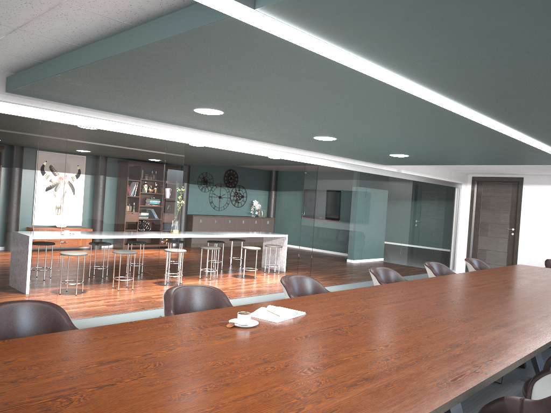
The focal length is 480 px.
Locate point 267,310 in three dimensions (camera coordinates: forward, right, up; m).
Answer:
(2.54, -0.04, -0.55)

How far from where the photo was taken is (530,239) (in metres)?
9.53

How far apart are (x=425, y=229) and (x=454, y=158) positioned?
11.1ft

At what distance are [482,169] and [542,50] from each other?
7.67m

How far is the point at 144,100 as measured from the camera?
12.2 feet

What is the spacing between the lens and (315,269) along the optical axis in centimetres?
694

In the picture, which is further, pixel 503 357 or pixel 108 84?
pixel 108 84

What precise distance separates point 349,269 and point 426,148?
9.03ft

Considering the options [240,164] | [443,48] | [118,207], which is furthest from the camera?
[240,164]

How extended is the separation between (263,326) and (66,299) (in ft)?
9.06

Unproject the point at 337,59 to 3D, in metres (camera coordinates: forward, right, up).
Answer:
(2.29, 0.30, 0.71)

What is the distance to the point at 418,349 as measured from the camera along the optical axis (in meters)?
2.11

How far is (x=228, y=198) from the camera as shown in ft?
43.7

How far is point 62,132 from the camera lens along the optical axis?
425 centimetres

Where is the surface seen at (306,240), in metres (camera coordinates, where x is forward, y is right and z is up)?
(6.78, 0.45, -0.49)

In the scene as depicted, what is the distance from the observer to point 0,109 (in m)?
3.86

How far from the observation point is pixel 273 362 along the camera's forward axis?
1807 mm

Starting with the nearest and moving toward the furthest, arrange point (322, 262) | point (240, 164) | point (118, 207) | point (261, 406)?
point (261, 406) → point (118, 207) → point (322, 262) → point (240, 164)

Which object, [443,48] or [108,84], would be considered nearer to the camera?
[443,48]

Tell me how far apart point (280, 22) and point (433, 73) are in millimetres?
978

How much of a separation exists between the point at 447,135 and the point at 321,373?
3.30m

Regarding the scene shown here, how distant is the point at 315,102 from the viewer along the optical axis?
11.1 feet

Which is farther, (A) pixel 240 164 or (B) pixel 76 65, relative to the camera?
(A) pixel 240 164
